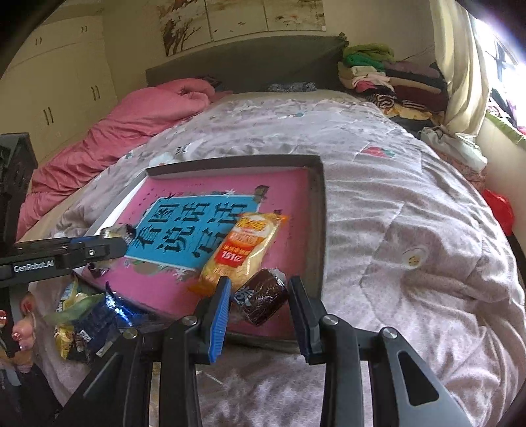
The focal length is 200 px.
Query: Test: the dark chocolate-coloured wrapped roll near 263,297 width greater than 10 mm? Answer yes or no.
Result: Yes
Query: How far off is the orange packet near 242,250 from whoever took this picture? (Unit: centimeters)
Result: Around 16 cm
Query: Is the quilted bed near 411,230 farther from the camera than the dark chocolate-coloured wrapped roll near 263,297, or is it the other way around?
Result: The quilted bed
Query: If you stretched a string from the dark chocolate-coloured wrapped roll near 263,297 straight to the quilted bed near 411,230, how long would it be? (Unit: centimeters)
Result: Around 15 cm
